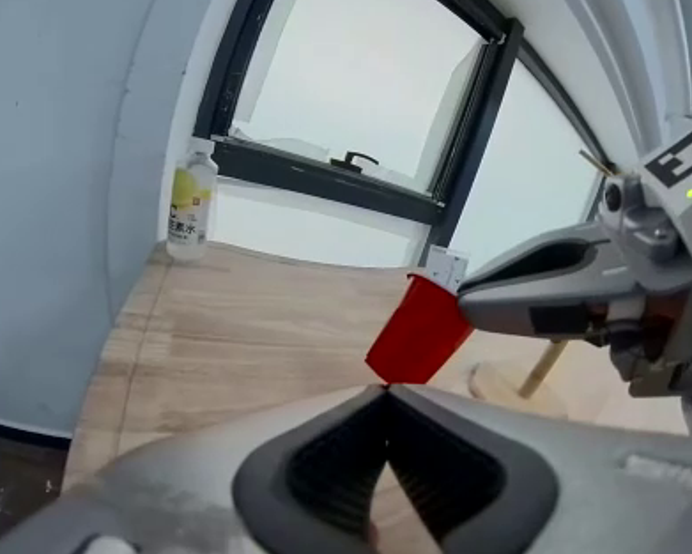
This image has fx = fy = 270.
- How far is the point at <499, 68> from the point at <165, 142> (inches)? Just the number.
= 44.3
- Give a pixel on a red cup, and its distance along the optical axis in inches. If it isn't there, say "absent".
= <420, 330>, 7.1 inches
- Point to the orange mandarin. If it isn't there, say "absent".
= absent
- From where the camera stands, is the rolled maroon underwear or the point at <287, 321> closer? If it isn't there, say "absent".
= absent
